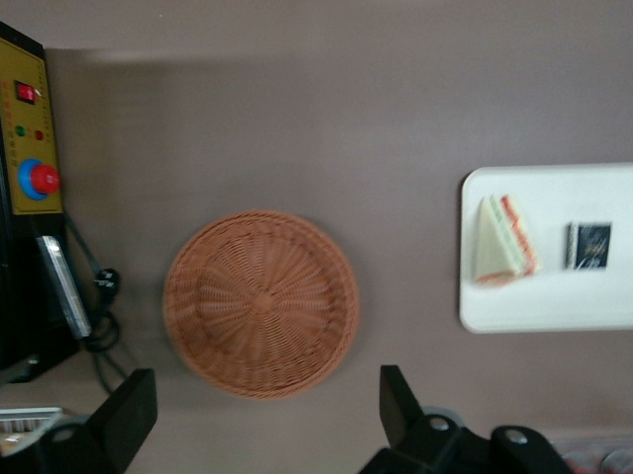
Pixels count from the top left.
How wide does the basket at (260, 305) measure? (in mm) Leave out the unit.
293
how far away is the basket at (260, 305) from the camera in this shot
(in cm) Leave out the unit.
61.6
